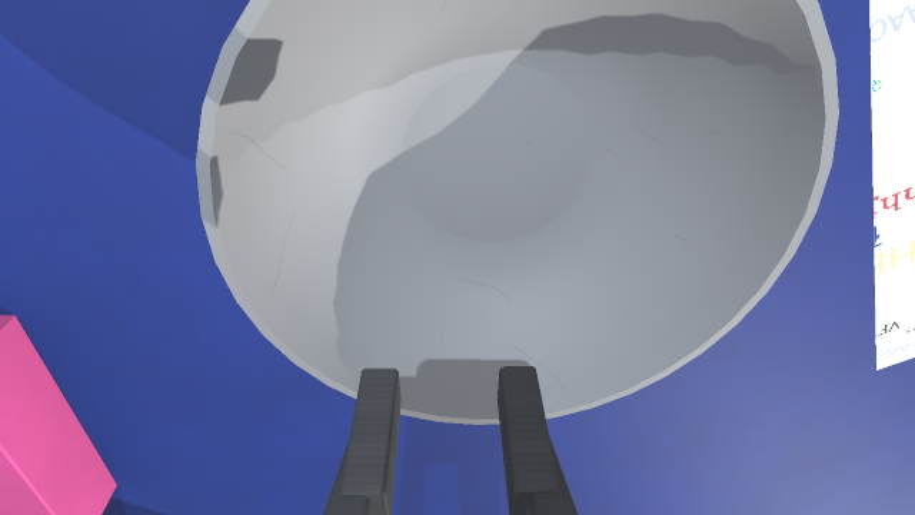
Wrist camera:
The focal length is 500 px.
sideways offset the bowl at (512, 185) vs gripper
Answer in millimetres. 23 mm to the right or so.
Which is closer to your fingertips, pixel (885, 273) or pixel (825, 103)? Pixel (825, 103) is nearest.
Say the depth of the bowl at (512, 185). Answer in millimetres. Roughly 174 mm from the viewpoint.
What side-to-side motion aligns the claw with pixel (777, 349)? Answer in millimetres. 158 mm to the right.
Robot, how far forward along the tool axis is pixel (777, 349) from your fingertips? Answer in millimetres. 82 mm or so.
